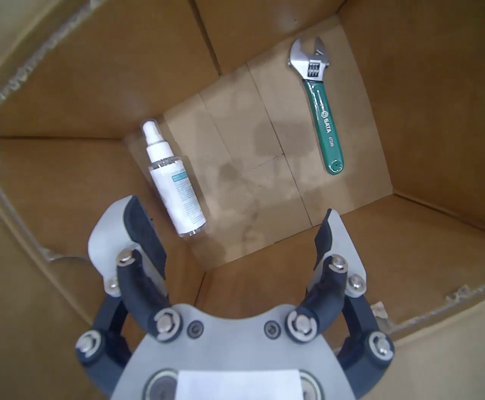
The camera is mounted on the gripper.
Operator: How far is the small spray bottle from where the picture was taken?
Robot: 20.6 centimetres
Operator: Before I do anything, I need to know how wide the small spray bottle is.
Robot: 3.9 centimetres
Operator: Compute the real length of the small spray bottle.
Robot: 14.3 centimetres
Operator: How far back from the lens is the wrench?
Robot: 20.2 centimetres
